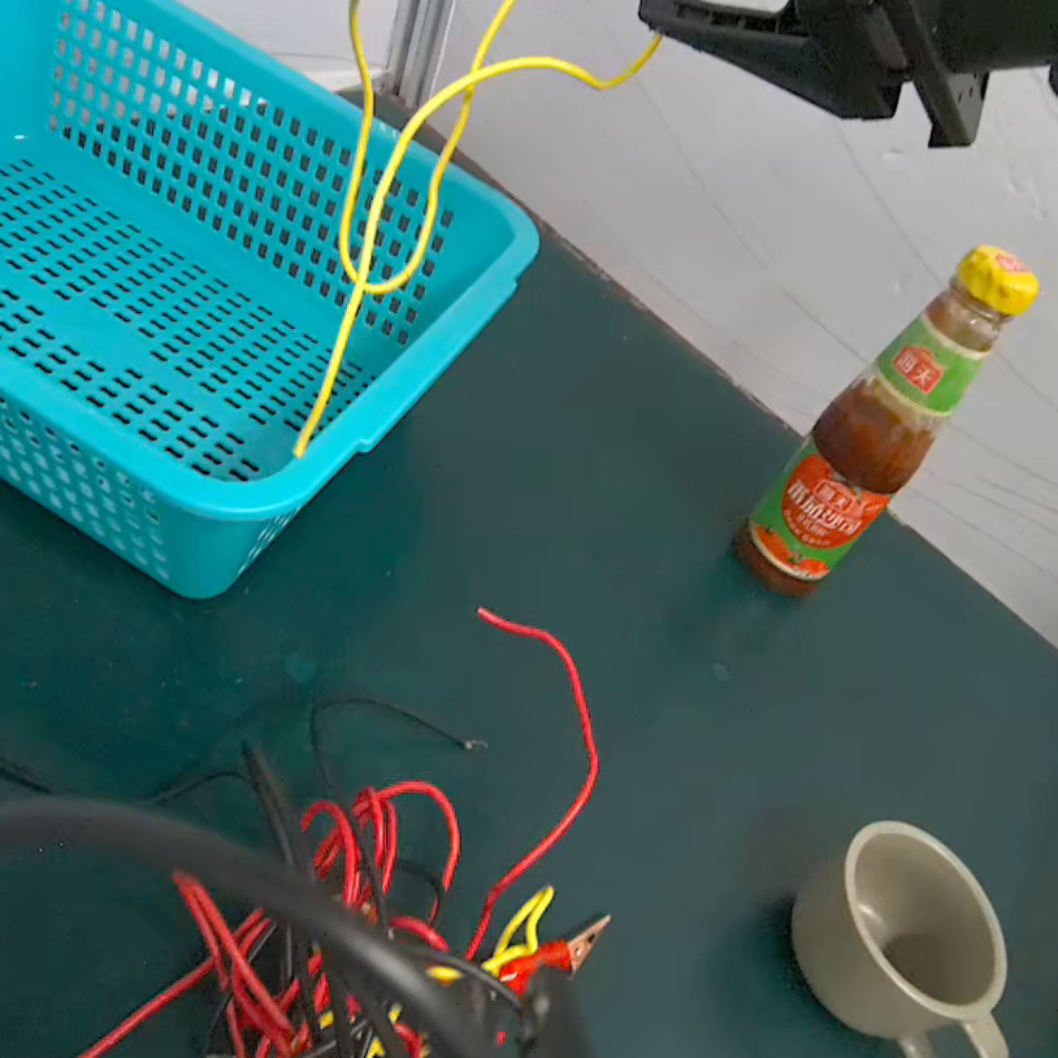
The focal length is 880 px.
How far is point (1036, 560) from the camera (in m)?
0.584
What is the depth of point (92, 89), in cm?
49.6
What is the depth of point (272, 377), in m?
0.464
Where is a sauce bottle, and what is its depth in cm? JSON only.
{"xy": [859, 458], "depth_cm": 42.5}
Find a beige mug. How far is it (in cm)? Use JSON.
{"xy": [893, 994], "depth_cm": 30.7}
